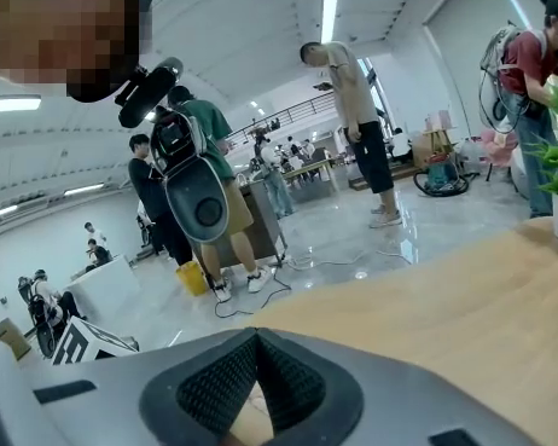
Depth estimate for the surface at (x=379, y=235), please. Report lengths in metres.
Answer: 1.47 m
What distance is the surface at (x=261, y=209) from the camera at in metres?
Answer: 1.42 m
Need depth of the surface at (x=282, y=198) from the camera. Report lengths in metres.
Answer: 3.15 m
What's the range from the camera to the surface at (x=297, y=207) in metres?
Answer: 3.73 m
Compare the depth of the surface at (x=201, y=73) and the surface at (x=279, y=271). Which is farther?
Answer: The surface at (x=201, y=73)
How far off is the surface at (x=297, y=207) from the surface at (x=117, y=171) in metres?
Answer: 4.79 m
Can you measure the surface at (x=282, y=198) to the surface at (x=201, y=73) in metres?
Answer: 2.57 m
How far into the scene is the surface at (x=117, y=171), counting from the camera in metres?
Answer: 3.74 m
